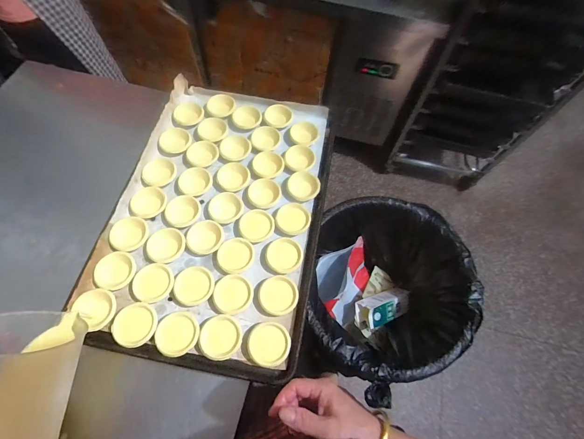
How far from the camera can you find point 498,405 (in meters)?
1.160

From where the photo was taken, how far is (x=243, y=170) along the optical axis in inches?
25.49

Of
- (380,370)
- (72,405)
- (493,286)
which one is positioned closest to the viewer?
(72,405)

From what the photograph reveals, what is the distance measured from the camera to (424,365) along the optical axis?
740mm

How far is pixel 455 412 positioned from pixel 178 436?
1104mm

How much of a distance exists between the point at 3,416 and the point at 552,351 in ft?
5.409

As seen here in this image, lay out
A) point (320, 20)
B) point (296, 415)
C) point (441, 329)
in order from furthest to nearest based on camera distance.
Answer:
point (320, 20), point (441, 329), point (296, 415)

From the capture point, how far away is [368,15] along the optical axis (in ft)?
4.194

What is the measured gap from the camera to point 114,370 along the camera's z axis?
0.490 meters

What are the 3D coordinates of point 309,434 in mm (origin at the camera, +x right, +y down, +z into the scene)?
(18, 222, 310)

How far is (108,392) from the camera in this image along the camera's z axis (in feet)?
1.576

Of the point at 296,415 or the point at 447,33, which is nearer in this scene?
the point at 296,415

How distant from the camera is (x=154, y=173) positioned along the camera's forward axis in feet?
2.086

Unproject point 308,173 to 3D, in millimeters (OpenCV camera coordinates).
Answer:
(35, -99, 642)

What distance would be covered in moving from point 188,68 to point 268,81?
38.4 centimetres

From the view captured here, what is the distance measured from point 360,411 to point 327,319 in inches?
19.57

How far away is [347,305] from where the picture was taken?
3.610 feet

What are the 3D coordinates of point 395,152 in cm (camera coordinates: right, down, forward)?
(52.2, -33.5, 150.4)

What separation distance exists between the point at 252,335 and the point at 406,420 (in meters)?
0.992

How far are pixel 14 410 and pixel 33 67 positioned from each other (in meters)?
0.797

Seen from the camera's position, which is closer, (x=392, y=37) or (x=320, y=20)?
(x=320, y=20)

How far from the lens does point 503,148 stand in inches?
55.54

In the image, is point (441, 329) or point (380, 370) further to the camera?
point (441, 329)
